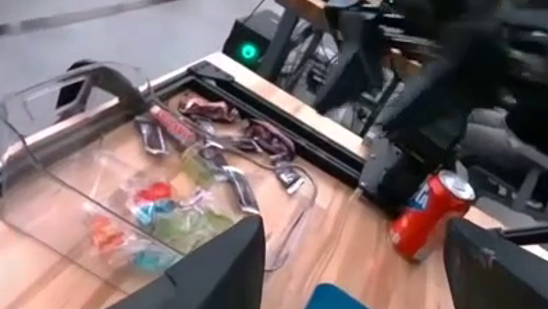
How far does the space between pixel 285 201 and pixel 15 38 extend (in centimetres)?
213.8

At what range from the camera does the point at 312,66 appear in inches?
110.61

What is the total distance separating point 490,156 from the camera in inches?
75.61

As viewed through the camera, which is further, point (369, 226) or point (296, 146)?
point (296, 146)

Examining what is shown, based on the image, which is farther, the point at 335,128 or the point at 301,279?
the point at 335,128

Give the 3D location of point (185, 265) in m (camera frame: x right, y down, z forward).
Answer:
(-0.015, 0.019, 0.079)

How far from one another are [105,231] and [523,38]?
383 millimetres

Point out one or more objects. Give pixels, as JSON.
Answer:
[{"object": "clear container", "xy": [79, 166]}]

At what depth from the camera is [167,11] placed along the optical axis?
3321 mm

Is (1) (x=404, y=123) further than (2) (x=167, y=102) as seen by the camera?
No

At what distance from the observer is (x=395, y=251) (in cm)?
61.4

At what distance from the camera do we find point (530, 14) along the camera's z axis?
0.766 ft

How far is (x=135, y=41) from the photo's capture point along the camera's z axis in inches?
108.39

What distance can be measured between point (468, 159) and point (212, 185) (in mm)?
1757

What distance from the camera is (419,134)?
2.086 ft

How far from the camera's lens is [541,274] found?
0.07 meters

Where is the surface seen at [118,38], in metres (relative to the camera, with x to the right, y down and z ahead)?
(-0.881, -0.665, 2.691)

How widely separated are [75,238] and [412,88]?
1.075ft
